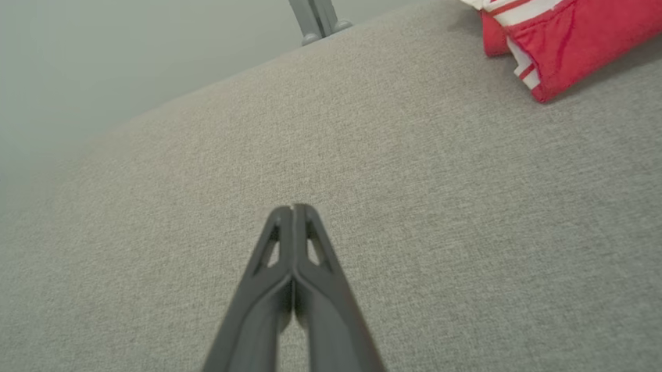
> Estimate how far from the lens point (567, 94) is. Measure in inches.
10 inches
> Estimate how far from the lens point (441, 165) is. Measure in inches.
9 inches
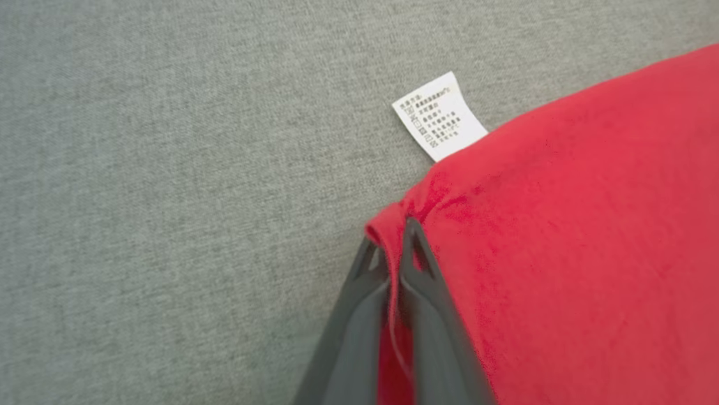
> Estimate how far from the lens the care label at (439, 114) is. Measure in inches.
5 inches
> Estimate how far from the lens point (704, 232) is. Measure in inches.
5 inches
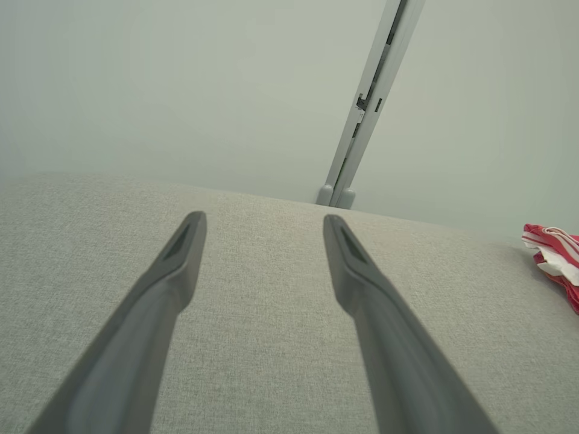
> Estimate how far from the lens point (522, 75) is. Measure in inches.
30 inches
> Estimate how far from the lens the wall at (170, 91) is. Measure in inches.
27 inches
